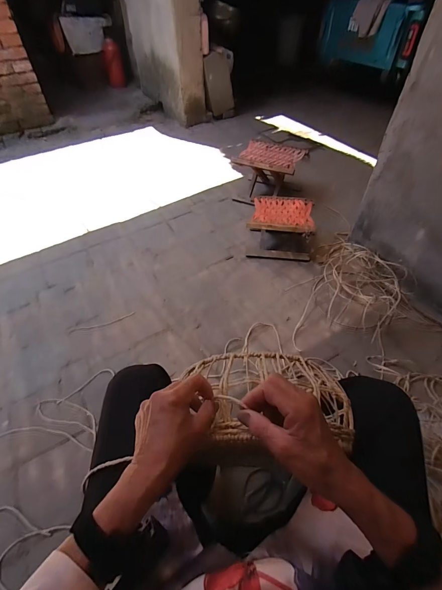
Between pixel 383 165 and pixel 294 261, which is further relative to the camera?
pixel 294 261

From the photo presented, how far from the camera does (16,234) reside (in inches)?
60.83

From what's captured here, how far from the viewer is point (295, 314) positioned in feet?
3.869

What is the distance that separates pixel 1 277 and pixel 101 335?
0.572 meters

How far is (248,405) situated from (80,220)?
158.0cm

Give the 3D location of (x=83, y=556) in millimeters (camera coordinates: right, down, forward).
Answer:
(-120, 228, 265)

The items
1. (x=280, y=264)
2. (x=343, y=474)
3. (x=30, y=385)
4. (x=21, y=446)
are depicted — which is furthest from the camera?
(x=280, y=264)

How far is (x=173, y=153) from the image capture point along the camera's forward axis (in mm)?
2201

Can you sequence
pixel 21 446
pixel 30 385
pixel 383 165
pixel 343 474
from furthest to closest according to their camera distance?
pixel 383 165
pixel 30 385
pixel 21 446
pixel 343 474

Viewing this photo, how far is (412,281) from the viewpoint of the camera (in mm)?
1205

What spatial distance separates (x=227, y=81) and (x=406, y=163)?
1979mm

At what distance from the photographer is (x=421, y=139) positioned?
977 mm

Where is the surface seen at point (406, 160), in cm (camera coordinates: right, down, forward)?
(63.5, -46.1, 104.2)

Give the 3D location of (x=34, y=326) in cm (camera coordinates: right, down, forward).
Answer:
(-71.9, 12.1, 117.4)

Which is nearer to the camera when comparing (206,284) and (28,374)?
(28,374)

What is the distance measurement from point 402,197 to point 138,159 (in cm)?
177.2

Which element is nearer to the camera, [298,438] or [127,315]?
[298,438]

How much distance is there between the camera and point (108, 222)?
1597 millimetres

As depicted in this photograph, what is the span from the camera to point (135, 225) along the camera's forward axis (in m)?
1.586

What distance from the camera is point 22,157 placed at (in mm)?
2193

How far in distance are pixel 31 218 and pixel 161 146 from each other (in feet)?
3.653

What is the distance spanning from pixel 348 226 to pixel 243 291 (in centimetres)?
78.1

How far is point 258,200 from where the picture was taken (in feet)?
4.545
